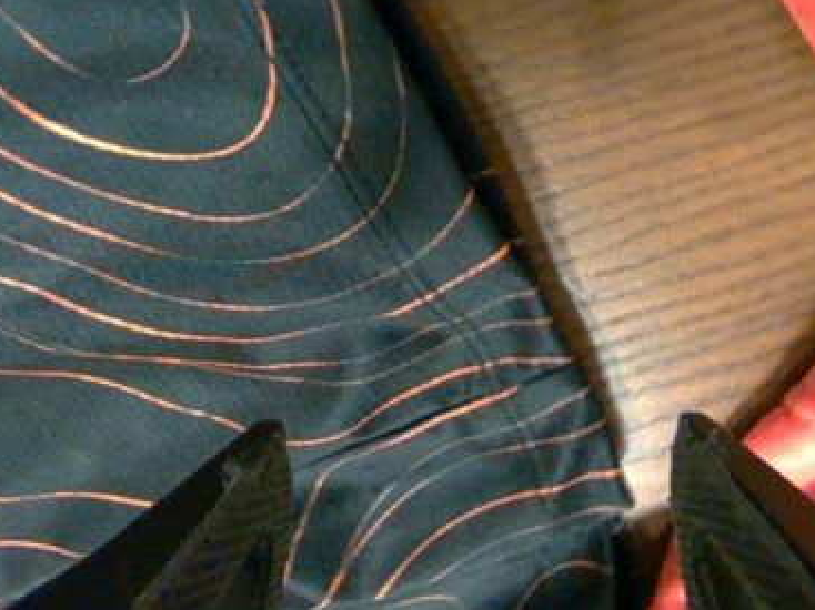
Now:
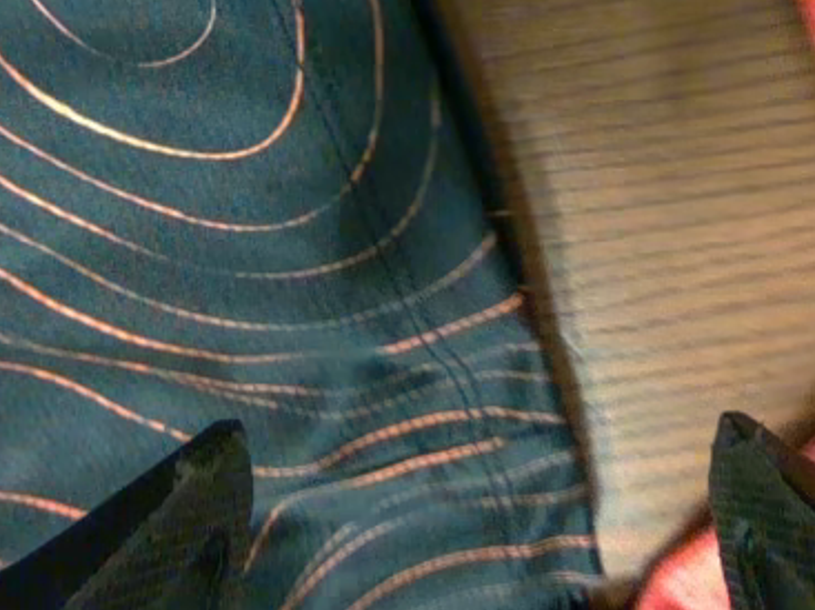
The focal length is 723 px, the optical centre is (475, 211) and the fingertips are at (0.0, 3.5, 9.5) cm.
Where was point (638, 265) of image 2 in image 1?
[625, 205]
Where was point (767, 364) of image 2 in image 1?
[767, 285]
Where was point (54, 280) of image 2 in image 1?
[83, 290]
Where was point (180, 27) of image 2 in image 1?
[159, 41]
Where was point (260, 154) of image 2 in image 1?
[248, 147]
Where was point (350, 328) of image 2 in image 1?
[356, 298]
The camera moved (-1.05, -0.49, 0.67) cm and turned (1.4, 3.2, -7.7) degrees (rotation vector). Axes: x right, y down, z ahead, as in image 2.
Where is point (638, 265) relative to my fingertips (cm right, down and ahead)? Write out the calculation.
Same point in image 1: (625, 205)
Lens distortion: small
With the camera's turn undone = (625, 205) rotated by (-1.4, -3.2, 7.7) degrees = (582, 240)
Disparity in x = 582 - 638 = -56 px
Pixels from centre = 582 - 475 = 107 px
Depth = (focal length · move right - pixels from centre · move ahead) / disparity = (723 · (-1.05) - 107 · 0.67) / (-56) = (-759.15 - 71.69) / (-56) = -830.84 / (-56) = 14.8 cm
Right of the camera = (x - centre x) · depth / focal length = (638 - 475) · 14.8 / 723 = 3.3 cm
Down from the camera = (y - centre y) · depth / focal length = (265 - 211) · 14.8 / 723 = 1.1 cm
From the fingertips = (right, down, depth) - fingertips = (3.3, 1.1, 14.8) - (0.0, 3.5, 9.5) = (3.3, -2.4, 5.3) cm
Between the fingers? no
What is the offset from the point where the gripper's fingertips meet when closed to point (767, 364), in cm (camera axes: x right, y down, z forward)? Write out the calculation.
Same point in image 1: (767, 285)
Lens distortion: small
With the camera's turn undone = (767, 285) rotated by (-1.4, -3.2, 7.7) degrees = (709, 336)
Disparity in x = 709 - 767 = -58 px
Pixels from centre = 709 - 475 = 234 px
Depth = (focal length · move right - pixels from centre · move ahead) / disparity = (723 · (-1.05) - 234 · 0.67) / (-58) = (-759.15 - 156.78) / (-58) = -915.93 / (-58) = 15.8 cm
Right of the camera = (x - centre x) · depth / focal length = (767 - 475) · 15.8 / 723 = 6.4 cm
Down from the camera = (y - centre y) · depth / focal length = (364 - 211) · 15.8 / 723 = 3.3 cm
From the fingertips = (right, down, depth) - fingertips = (6.4, 3.3, 15.8) - (0.0, 3.5, 9.5) = (6.4, -0.2, 6.3) cm
Between the fingers? no
